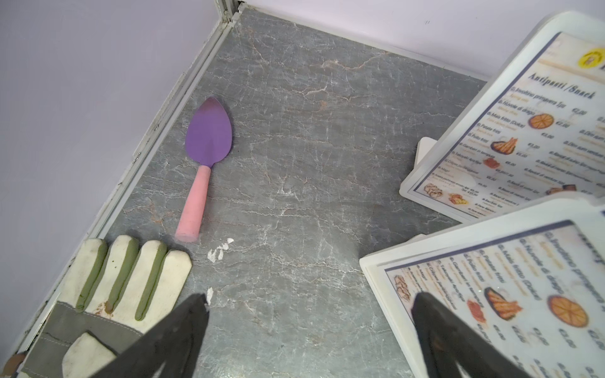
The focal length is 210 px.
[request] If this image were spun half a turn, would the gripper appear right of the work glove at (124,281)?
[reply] no
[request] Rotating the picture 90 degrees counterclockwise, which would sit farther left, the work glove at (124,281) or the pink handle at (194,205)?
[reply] the pink handle
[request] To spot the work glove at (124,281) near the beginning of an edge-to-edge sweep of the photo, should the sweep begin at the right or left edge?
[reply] left
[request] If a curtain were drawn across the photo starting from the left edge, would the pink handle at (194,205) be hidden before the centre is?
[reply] yes
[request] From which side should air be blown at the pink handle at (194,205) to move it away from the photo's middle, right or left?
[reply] right
